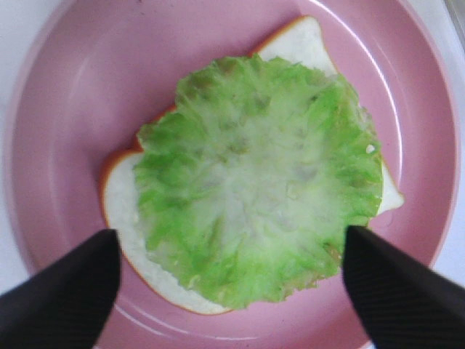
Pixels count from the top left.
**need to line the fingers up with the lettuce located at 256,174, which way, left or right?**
Right

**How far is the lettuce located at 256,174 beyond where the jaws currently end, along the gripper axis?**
0.048 meters

